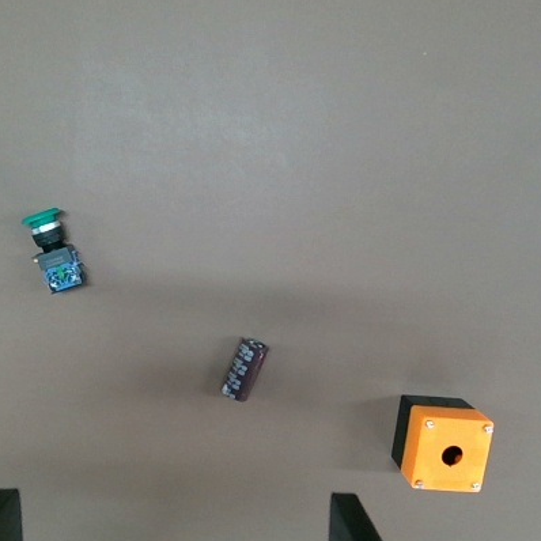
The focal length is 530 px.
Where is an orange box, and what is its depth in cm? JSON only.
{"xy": [443, 446], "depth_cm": 51.8}
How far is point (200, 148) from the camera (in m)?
0.516
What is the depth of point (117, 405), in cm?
57.4
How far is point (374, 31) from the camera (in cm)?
49.5
